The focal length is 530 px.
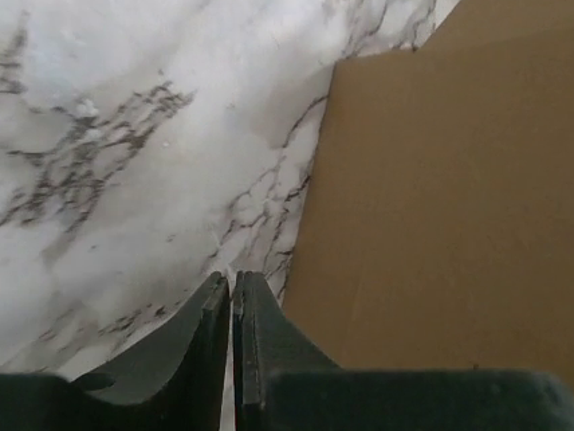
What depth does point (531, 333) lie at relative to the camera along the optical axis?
0.126 metres

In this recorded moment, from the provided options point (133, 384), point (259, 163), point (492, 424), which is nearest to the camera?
point (492, 424)

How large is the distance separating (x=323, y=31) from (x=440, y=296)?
0.402ft

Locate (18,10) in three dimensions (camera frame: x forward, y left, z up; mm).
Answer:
(145, 76, 58)

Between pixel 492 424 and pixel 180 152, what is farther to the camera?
pixel 180 152

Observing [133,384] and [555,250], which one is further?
[555,250]

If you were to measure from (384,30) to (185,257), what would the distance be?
0.450ft

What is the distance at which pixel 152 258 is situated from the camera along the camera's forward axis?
18.3 centimetres

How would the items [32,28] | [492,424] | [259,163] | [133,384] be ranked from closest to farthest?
[492,424]
[133,384]
[32,28]
[259,163]

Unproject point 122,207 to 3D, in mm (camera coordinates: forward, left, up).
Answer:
(173, 55, 3)

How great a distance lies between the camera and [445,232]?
155 millimetres

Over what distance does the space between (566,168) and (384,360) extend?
0.245ft

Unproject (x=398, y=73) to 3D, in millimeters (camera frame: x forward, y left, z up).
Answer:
(190, -40, 51)

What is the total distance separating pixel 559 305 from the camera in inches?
4.82

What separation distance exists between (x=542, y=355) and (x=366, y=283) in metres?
0.066

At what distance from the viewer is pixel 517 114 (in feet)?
0.473

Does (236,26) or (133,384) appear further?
(236,26)

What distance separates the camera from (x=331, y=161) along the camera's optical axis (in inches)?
8.44

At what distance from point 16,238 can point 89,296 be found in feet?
0.100

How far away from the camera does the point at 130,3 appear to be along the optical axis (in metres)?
0.165

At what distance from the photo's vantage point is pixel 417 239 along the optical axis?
0.164 metres

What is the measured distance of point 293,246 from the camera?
0.225 meters

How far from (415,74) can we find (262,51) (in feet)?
0.190
